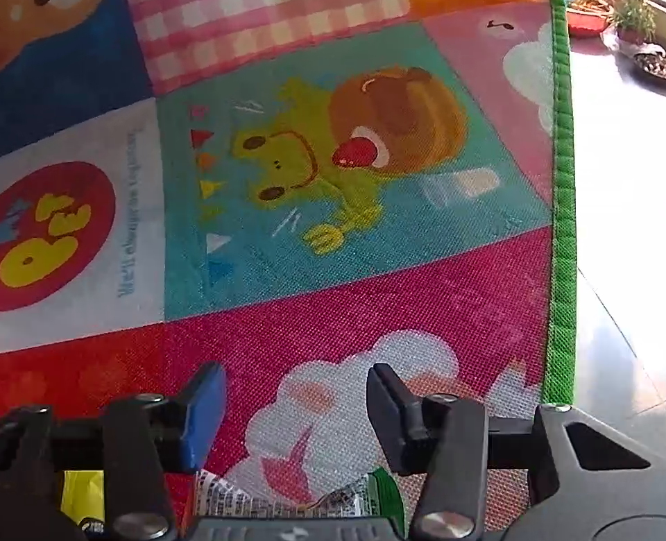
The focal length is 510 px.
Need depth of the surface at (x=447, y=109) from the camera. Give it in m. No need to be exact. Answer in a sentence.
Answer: The range from the camera to the surface at (x=447, y=109) is 0.30 m.
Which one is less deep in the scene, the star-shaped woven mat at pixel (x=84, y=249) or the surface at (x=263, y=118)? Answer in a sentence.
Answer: I can't find the star-shaped woven mat in this picture.
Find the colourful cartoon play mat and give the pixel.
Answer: (x=287, y=130)
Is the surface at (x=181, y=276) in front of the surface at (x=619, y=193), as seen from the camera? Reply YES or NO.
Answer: YES
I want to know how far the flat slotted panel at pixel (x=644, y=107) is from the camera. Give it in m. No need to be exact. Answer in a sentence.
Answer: I don't see the flat slotted panel anywhere in the frame.
